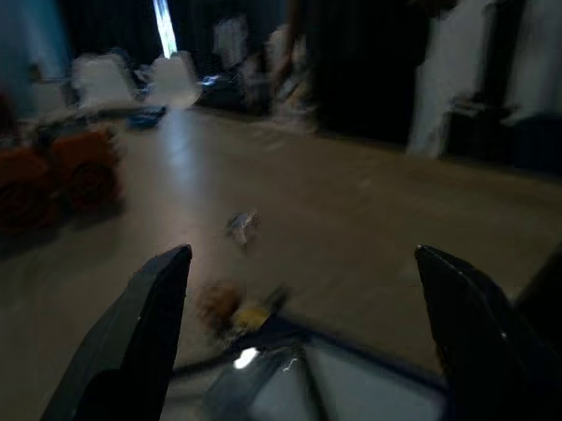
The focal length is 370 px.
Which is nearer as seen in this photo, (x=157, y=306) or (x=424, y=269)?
(x=157, y=306)

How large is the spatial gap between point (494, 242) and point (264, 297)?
0.218 m

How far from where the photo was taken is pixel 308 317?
253mm

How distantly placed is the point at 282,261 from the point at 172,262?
0.231m

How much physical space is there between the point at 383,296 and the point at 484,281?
195 mm

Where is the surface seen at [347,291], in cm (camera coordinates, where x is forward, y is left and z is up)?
(27.9, -5.0, -6.1)

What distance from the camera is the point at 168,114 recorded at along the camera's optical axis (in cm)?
91.2

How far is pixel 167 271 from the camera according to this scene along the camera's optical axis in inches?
3.45

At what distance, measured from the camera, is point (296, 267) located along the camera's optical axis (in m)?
0.311

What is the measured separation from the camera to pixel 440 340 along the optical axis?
93 mm

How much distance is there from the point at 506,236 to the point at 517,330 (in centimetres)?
31.7

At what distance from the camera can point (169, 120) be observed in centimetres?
87.7

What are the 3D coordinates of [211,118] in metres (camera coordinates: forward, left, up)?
(0.866, 0.162, 0.215)

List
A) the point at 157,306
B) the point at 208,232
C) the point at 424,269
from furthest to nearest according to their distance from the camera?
the point at 208,232
the point at 424,269
the point at 157,306

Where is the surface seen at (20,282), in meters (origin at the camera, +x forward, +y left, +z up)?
(0.319, 0.229, -0.063)

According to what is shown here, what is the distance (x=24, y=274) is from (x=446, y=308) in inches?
14.32

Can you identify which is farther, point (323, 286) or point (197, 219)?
point (197, 219)

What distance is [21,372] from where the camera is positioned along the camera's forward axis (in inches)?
9.00

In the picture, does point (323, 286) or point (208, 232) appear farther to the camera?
point (208, 232)

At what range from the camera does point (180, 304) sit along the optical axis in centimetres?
9.9

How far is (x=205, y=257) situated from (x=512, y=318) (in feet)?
0.936

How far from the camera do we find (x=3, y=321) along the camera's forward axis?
275 mm

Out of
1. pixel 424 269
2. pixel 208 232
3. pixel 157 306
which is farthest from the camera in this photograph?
pixel 208 232
